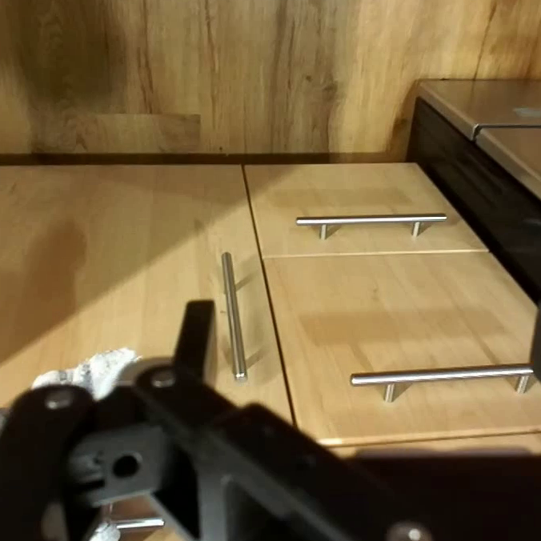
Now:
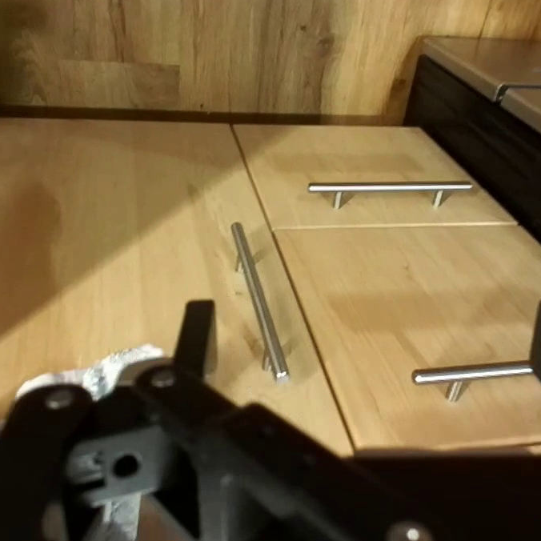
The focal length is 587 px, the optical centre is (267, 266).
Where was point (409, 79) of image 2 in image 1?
[409, 119]
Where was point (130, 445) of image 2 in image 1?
on the gripper
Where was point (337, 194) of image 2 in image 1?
[322, 227]
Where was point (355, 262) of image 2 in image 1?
[330, 285]
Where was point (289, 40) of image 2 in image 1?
[295, 89]
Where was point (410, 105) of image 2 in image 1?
[411, 142]
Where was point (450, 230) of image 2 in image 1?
[422, 257]
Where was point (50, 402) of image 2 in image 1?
on the gripper
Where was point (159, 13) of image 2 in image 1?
[180, 71]
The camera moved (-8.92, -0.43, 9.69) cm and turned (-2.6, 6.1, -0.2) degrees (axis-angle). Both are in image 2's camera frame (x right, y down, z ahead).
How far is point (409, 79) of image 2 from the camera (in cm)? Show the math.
Match in image 1: (409, 119)
Lens distortion: small
Corrected for the turn = (409, 119) rotated by (2.6, -6.1, 0.2) degrees = (346, 94)
Disparity in x = 346 − 409 = -63 px
Pixels from centre = 346 − 267 = 79 px
Depth = (focal length × move right − pixels from centre × move ahead) ÷ disparity = (587 × (-8.92) − 79 × 9.69) ÷ (-63) = (-5236.04 − 765.51) ÷ (-63) = -6001.55 ÷ (-63) = 95.3 cm
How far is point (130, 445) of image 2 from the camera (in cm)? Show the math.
Match in image 1: it moves with the camera, so can't triangulate
Depth ≈ 11.2 cm
